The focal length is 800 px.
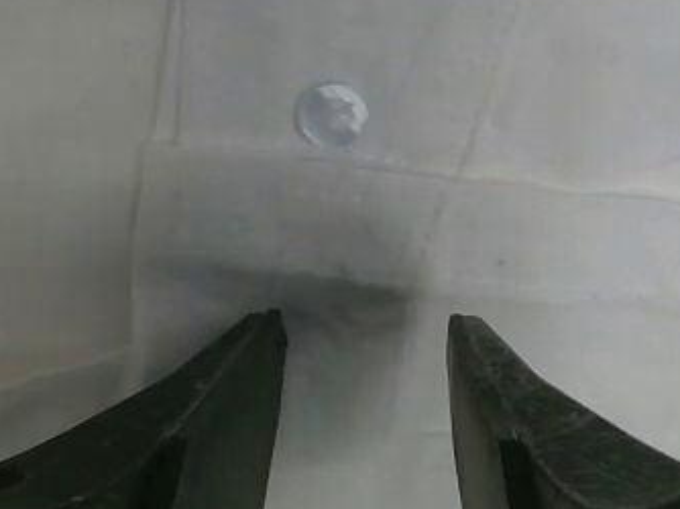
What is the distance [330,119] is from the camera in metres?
0.139

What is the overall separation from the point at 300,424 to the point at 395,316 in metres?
0.028

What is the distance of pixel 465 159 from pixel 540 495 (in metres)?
0.092

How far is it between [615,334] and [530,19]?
0.075 meters

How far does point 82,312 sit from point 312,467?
0.180 ft

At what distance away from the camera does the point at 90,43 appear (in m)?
0.124

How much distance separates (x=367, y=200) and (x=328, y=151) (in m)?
0.012

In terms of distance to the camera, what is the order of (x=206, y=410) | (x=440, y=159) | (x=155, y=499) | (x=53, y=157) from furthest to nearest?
(x=440, y=159) → (x=53, y=157) → (x=206, y=410) → (x=155, y=499)

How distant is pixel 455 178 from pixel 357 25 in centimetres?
3.4

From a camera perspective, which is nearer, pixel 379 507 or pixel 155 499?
pixel 155 499

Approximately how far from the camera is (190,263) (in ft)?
0.457

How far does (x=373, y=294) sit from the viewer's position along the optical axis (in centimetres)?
15.3

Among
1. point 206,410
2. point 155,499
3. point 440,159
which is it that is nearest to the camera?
point 155,499

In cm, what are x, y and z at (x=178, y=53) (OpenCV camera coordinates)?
(-2.6, -3.2, 12.9)

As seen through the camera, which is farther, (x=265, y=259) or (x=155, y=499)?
(x=265, y=259)

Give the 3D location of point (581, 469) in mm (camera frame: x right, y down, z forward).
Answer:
(23, 21, 76)

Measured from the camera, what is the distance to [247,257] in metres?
0.143

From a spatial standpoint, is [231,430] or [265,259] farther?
[265,259]

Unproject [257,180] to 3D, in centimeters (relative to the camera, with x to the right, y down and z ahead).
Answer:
(-1.4, -1.3, 13.8)

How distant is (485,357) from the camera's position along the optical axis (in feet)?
0.380

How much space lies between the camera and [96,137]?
0.126 m

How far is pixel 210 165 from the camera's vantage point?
13.4cm

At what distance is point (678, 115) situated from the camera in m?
0.166
